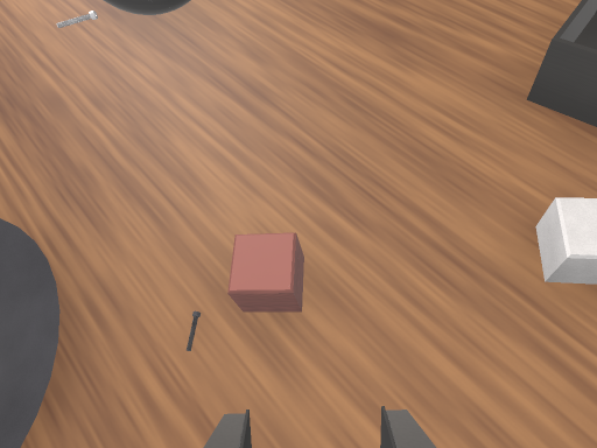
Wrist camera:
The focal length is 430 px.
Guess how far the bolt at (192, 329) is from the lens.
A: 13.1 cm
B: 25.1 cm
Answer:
B
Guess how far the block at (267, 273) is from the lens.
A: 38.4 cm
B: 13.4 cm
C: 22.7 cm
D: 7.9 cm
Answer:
C
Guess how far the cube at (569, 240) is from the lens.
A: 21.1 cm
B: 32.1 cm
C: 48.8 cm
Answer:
A
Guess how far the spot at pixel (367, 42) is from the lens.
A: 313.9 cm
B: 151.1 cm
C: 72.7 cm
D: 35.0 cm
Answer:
D
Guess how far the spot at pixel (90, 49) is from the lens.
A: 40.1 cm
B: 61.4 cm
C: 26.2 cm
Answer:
A
